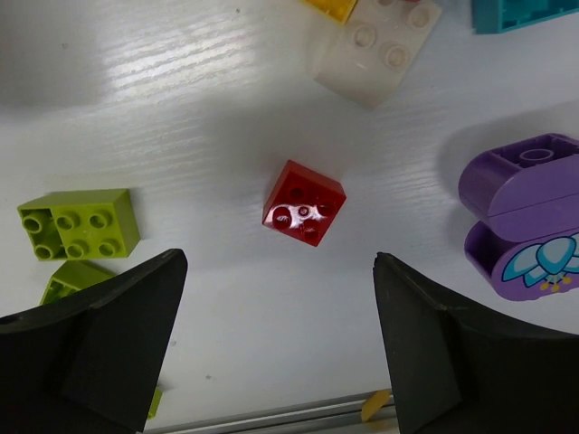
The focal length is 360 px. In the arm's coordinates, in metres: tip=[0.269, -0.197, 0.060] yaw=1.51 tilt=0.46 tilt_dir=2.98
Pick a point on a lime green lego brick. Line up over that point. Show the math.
Lime green lego brick: pixel (91, 223)
Going straight down, the gripper lands at: (274, 228)
Offset right in the image ≈ -0.089 m
Offset up in the image ≈ 0.004 m
Image right, in the arm's axes = (cos(yaw), sin(yaw)) = (cos(1.51), sin(1.51)) = (0.061, 0.998)
Image up, in the arm's axes = (-sin(yaw), cos(yaw)) = (-0.998, 0.061)
Move = offset right * image right + offset up * image up = -0.089 * (0.061, 0.998) + 0.004 * (-0.998, 0.061) = (-0.009, -0.089) m
Goal = tip + move = (0.269, -0.197) + (-0.009, -0.089) = (0.260, -0.286) m
Length of the move = sqrt((-0.009)^2 + (-0.089)^2) = 0.089 m
Already lined up (within 0.02 m)? 0.089 >= 0.02, so no
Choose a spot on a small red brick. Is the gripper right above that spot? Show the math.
Small red brick: pixel (304, 202)
Going straight down, the gripper lands at: (274, 228)
Offset right in the image ≈ 0.014 m
Offset up in the image ≈ 0.014 m
Image right, in the arm's axes = (cos(yaw), sin(yaw)) = (cos(1.51), sin(1.51)) = (0.061, 0.998)
Image up, in the arm's axes = (-sin(yaw), cos(yaw)) = (-0.998, 0.061)
Move = offset right * image right + offset up * image up = 0.014 * (0.061, 0.998) + 0.014 * (-0.998, 0.061) = (-0.013, 0.015) m
Goal = tip + move = (0.269, -0.197) + (-0.013, 0.015) = (0.256, -0.182) m
Length of the move = sqrt((-0.013)^2 + 0.015^2) = 0.01985 m
Lined up (within 0.02 m)? 0.01985 < 0.02, so yes
